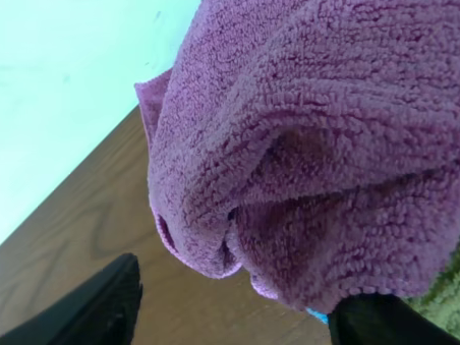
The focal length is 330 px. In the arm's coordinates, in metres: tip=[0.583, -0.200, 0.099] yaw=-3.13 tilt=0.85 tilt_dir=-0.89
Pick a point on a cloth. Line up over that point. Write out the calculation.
Cloth: pixel (386, 124)
Spot straight below the gripper: (343, 257)
Error right in the picture: about 0.043 m
Error up in the picture: about 0.044 m
Picture right, in the arm's axes = (cos(yaw), sin(yaw)) = (cos(-3.13), sin(-3.13)) = (-1.000, -0.012)
Picture up, in the arm's axes = (-sin(yaw), cos(yaw)) = (0.012, -1.000)
Move = error right * picture right + error up * picture up = 0.043 * (-1.000, -0.012) + 0.044 * (0.012, -1.000) = (-0.042, -0.045) m
Goal = tip + move = (0.583, -0.200) + (-0.042, -0.045) = (0.541, -0.245) m
Distance to move = sqrt((-0.042)^2 + (-0.045)^2) = 0.062 m
Already lined up (within 0.02 m)? 0.062 >= 0.02, so no
